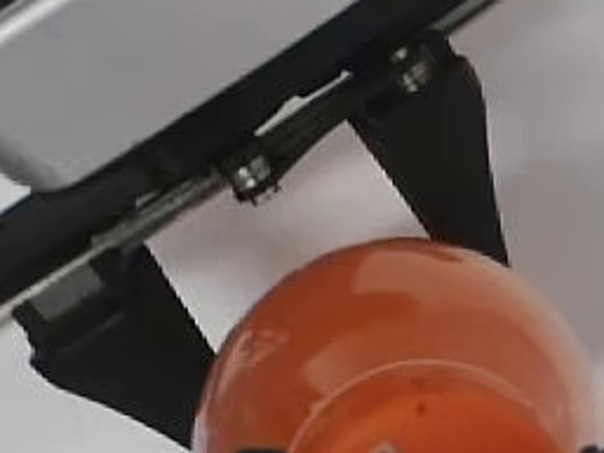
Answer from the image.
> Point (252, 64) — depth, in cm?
15.2 cm.
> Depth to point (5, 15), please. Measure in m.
0.142 m.
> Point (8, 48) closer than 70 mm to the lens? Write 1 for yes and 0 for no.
0
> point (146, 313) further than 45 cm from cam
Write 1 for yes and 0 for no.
0
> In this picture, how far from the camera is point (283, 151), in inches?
8.5 in.
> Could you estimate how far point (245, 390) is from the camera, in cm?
15.1 cm.
